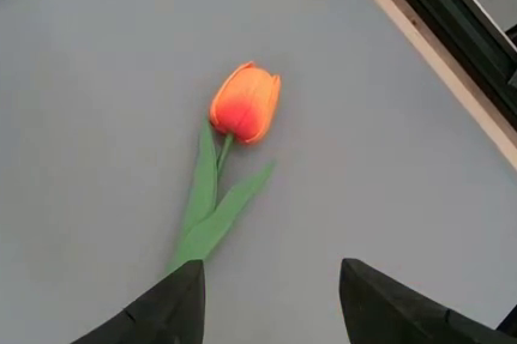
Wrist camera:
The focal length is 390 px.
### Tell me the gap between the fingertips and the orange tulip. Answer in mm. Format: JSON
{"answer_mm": 130}

